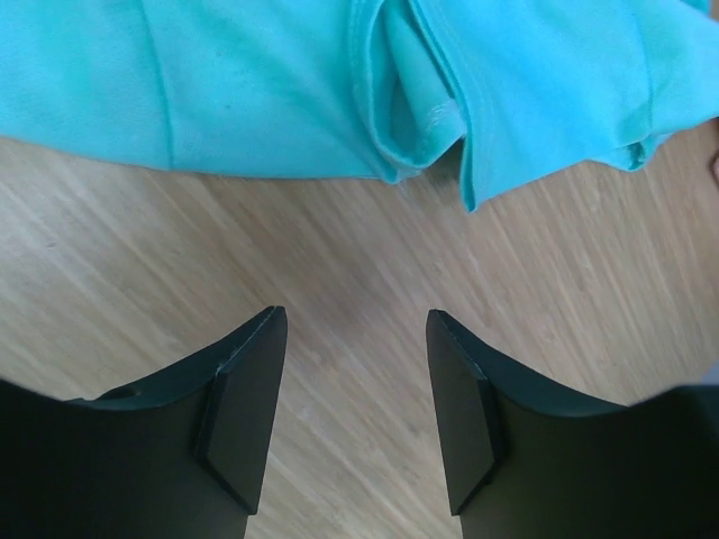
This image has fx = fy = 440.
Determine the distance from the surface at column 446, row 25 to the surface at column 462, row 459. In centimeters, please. That's roughly 15 centimeters.
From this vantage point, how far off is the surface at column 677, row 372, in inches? Looks like 12 inches.
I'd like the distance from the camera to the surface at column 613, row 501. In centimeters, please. It's 5 centimeters away.
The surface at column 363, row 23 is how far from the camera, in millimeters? 156 millimeters from the camera.
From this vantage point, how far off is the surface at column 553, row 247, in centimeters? Roughly 24 centimeters from the viewpoint.
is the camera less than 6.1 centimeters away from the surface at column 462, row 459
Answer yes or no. no
